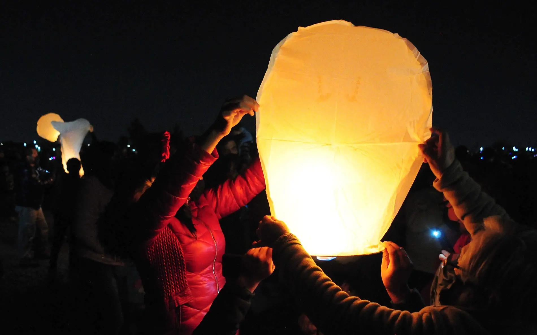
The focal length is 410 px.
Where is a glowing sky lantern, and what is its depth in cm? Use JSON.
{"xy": [341, 134], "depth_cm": 138.8}
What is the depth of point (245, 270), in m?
1.620
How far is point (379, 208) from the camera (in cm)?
147.5
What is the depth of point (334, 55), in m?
1.371
